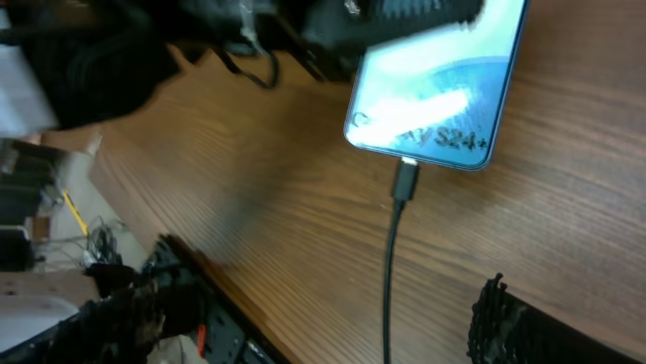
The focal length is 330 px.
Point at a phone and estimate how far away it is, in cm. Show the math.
Position in the image: (429, 94)
Endpoints: (365, 55), (506, 88)
Apparent size = sqrt((506 - 365)^2 + (88 - 55)^2) = 145 px
True size ≈ 7.5 cm
Distance = focal length * true size / apparent size = 330 * 7.5 / 145 = 17.1 cm
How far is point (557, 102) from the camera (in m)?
0.266
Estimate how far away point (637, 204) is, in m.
0.229
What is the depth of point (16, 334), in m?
0.261
